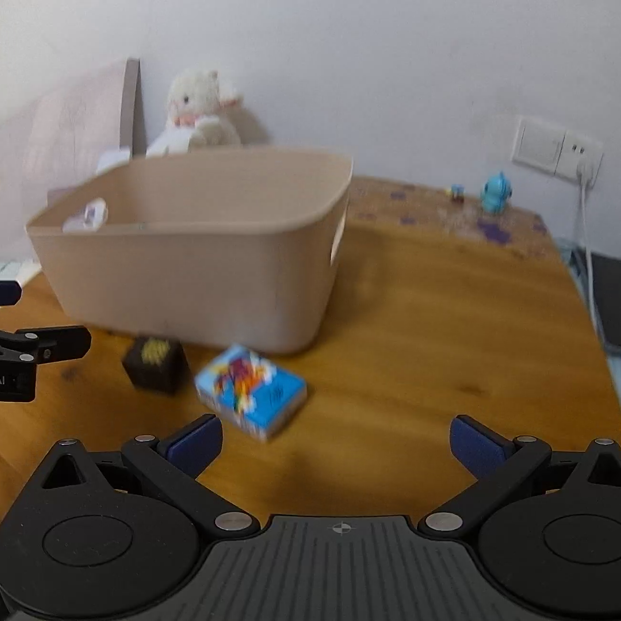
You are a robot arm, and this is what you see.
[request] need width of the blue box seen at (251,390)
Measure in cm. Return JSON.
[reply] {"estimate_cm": 5.1}
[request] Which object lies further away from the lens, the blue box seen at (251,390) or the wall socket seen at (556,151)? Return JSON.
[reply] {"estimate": "wall socket"}
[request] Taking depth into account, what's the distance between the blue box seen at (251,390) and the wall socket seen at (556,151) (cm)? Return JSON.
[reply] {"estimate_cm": 63.4}
